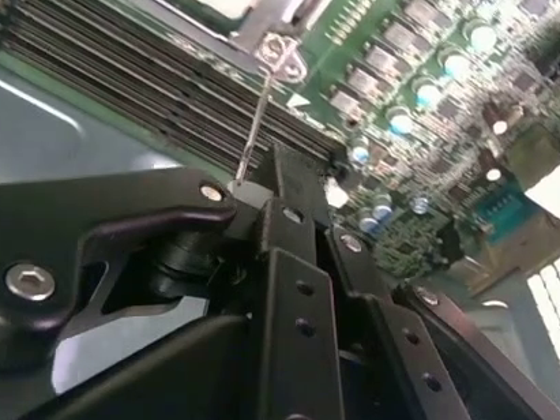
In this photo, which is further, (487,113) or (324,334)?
(487,113)

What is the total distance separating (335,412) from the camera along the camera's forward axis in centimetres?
7.2

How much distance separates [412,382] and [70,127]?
17.7 centimetres

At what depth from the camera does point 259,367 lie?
2.93 inches

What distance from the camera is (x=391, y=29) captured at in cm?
18.9

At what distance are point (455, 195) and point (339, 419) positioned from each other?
187 mm

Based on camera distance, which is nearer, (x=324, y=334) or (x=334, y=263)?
(x=324, y=334)

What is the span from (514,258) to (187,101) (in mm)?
150

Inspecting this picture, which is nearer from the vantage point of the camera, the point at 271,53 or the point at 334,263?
the point at 334,263

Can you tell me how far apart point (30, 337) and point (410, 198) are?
0.200 m

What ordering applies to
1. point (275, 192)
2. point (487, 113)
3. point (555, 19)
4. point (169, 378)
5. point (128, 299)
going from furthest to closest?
point (487, 113)
point (555, 19)
point (275, 192)
point (128, 299)
point (169, 378)

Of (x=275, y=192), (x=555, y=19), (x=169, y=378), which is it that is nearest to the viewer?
(x=169, y=378)

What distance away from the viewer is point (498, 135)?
0.222 meters

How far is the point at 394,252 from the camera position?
267 millimetres

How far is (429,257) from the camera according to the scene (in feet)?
0.871

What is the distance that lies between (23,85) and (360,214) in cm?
15.4

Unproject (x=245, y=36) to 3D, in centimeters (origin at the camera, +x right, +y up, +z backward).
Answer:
(-1.2, 6.2, -19.2)

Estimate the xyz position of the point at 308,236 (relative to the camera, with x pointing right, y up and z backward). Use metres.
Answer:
(0.006, -0.006, -0.119)

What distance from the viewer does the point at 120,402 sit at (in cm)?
6.6

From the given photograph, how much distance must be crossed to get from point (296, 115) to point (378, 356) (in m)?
0.142

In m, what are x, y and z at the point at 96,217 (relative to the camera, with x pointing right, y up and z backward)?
(-0.031, -0.001, -0.088)

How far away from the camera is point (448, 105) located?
0.214 meters

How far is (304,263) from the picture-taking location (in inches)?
4.04
